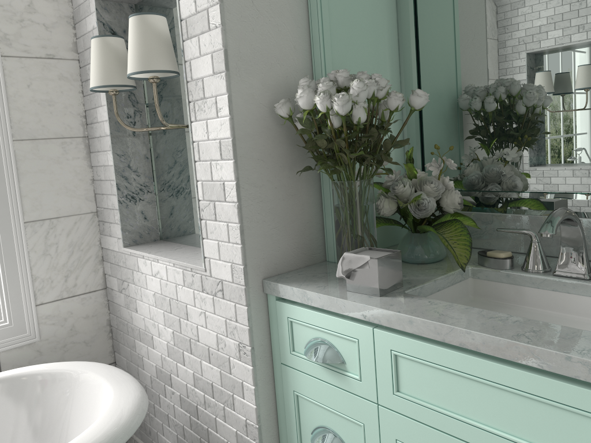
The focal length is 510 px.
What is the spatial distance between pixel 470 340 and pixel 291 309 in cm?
61

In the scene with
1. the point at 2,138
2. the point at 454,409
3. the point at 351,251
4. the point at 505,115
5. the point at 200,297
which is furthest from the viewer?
the point at 2,138

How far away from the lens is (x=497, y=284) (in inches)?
62.1

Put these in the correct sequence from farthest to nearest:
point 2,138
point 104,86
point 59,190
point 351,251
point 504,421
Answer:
point 59,190, point 2,138, point 104,86, point 351,251, point 504,421

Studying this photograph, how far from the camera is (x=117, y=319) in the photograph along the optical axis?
249 centimetres

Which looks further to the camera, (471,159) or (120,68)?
(120,68)

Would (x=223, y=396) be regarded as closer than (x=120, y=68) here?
Yes

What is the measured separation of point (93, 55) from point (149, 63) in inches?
17.0

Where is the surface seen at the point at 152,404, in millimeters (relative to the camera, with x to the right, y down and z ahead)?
(-647, 921, 2306)

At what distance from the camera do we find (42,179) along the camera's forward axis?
234cm

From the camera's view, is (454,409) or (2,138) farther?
(2,138)

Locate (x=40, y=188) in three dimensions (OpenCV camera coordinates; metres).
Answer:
(-1.16, -0.05, 2.33)

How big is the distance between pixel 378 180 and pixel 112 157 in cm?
118

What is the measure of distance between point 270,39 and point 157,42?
40 centimetres

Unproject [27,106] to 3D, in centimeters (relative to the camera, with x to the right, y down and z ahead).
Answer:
(-120, -42, 229)

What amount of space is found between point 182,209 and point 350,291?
1034 mm

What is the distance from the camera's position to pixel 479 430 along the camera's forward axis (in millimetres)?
1131

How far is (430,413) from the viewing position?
4.03ft

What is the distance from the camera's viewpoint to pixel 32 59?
2.29m

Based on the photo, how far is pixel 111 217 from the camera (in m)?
2.37

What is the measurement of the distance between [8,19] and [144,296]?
4.41ft

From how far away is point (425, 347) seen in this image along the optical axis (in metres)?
1.21

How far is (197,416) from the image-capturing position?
1985mm
